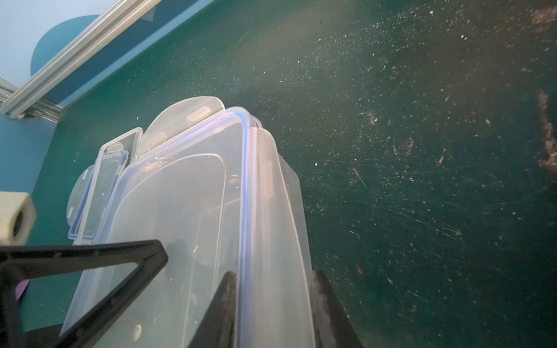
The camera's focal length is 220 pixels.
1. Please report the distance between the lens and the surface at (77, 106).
~49.9 centimeters
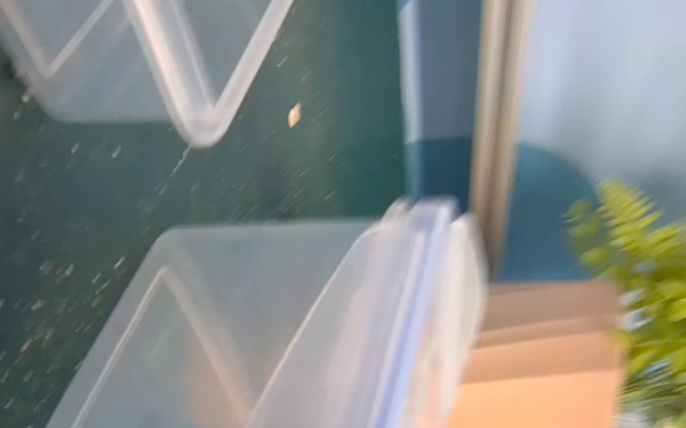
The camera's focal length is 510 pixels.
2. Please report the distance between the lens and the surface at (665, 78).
~47.3 centimeters
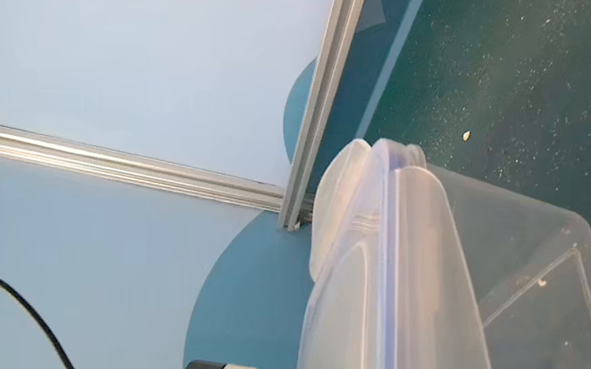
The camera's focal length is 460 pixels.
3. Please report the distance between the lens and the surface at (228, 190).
~87.0 centimeters
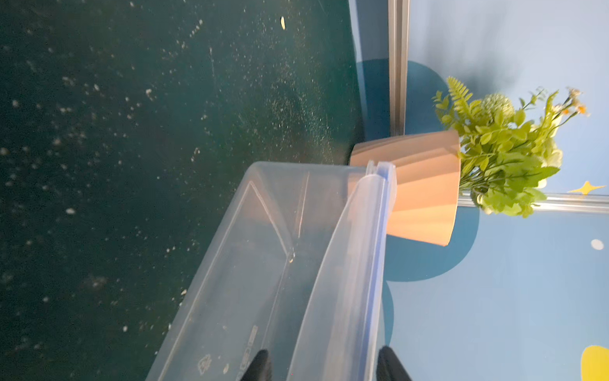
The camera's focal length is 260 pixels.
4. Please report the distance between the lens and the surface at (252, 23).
~17.6 centimeters
